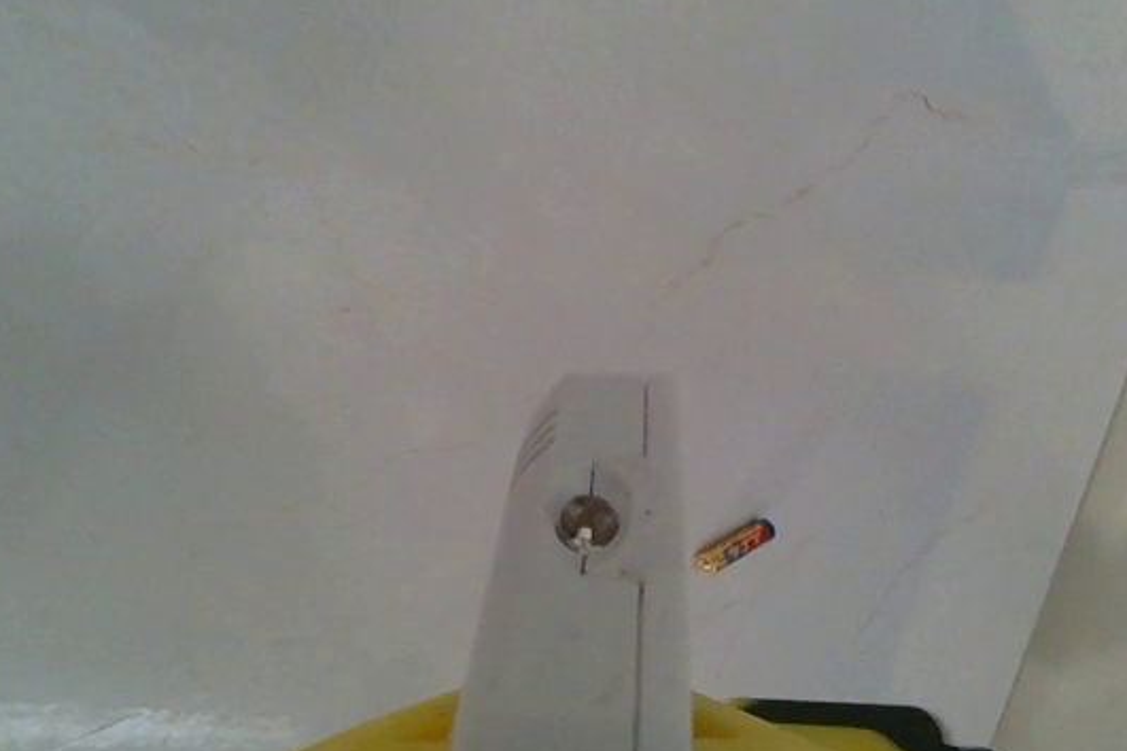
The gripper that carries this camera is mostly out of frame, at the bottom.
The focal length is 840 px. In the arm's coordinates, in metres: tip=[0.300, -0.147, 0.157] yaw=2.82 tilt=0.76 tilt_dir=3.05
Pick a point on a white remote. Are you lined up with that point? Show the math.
White remote: pixel (586, 639)
Where the gripper would land if lowered vertically: (158, 453)
Gap right in the image ~ -0.015 m, after correcting for the viewing angle (in raw pixels, the point is right of the landing spot)
Gap up in the image ~ 0.026 m, after correcting for the viewing angle (in raw pixels, the point is below the landing spot)
Image right, in the arm's axes = (cos(yaw), sin(yaw)) = (cos(2.82), sin(2.82)) = (-0.949, 0.316)
Image up, in the arm's axes = (-sin(yaw), cos(yaw)) = (-0.316, -0.949)
Move = gap right * image right + gap up * image up = -0.015 * (-0.949, 0.316) + 0.026 * (-0.316, -0.949) = (0.006, -0.029) m
New position = tip + move = (0.300, -0.147) + (0.006, -0.029) = (0.306, -0.176) m
Length of the move = sqrt(0.006**2 + (-0.029)**2) = 0.030 m
Lined up (within 0.02 m)? 0.030 >= 0.02, so no
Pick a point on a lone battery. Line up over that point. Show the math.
Lone battery: pixel (735, 544)
Where the gripper would land if lowered vertically: (158, 453)
Gap right in the image ~ 0.214 m
Gap up in the image ~ -0.090 m
Image right, in the arm's axes = (cos(yaw), sin(yaw)) = (cos(2.82), sin(2.82)) = (-0.949, 0.316)
Image up, in the arm's axes = (-sin(yaw), cos(yaw)) = (-0.316, -0.949)
Move = gap right * image right + gap up * image up = 0.214 * (-0.949, 0.316) + (-0.090) * (-0.316, -0.949) = (-0.175, 0.153) m
New position = tip + move = (0.300, -0.147) + (-0.175, 0.153) = (0.125, 0.006) m
Length of the move = sqrt((-0.175)**2 + 0.153**2) = 0.232 m
Lined up before the move (within 0.02 m)? 0.232 >= 0.02, so no
